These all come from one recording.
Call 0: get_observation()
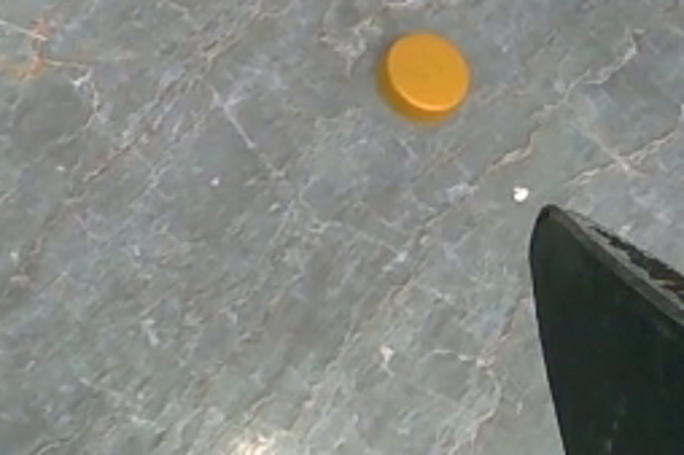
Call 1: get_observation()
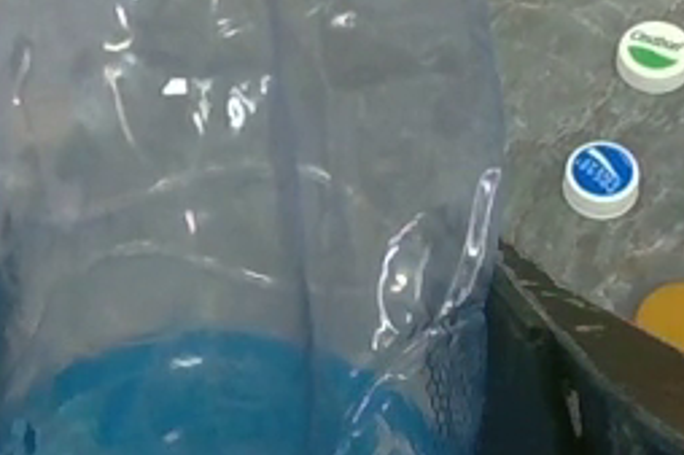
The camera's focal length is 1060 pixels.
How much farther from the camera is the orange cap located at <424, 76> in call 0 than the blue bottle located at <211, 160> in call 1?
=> 37.7 centimeters
